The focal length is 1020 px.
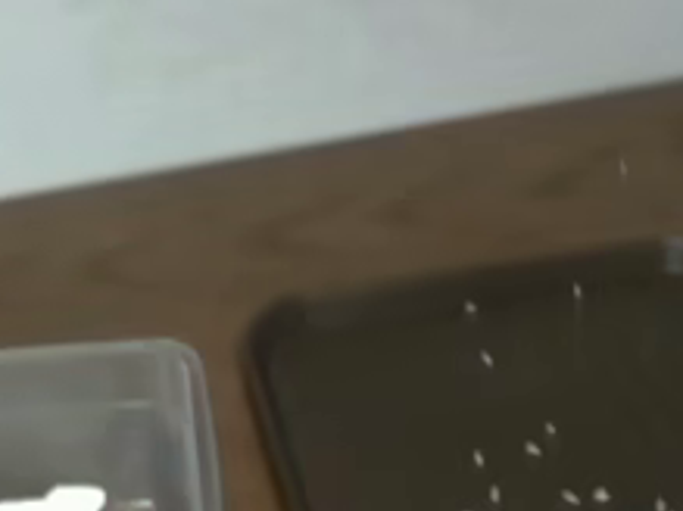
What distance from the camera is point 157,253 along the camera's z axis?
0.65 m

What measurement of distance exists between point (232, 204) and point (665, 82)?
357mm

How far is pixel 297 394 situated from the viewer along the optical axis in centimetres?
54.7

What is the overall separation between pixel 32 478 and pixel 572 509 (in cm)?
25.0

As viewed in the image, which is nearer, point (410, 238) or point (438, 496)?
point (438, 496)

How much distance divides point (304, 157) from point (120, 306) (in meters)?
0.20

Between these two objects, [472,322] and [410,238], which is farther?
[410,238]

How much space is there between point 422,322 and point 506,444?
0.312 ft

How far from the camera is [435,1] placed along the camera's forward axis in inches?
28.60

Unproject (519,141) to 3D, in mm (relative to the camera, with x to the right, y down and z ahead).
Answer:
(121, -82, 762)

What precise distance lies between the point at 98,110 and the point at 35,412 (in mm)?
293

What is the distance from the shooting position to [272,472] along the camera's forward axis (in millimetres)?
506

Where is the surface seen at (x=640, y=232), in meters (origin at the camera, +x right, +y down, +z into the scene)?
(0.178, -0.015, 0.678)

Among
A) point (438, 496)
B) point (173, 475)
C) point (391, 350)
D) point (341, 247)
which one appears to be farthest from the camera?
point (341, 247)

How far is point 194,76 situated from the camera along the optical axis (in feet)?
2.28

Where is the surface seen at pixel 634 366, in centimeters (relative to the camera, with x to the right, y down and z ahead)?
(14.7, 5.7, 57.7)

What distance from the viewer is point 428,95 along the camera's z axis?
0.77 meters

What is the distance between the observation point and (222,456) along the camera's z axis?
1.683 ft

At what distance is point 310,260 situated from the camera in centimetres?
64.8

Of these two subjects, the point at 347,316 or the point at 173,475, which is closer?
the point at 173,475

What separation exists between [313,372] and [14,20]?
0.969ft

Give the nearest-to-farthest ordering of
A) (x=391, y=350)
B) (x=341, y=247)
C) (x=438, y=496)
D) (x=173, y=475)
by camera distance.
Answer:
1. (x=173, y=475)
2. (x=438, y=496)
3. (x=391, y=350)
4. (x=341, y=247)

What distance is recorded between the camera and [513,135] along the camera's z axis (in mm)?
770
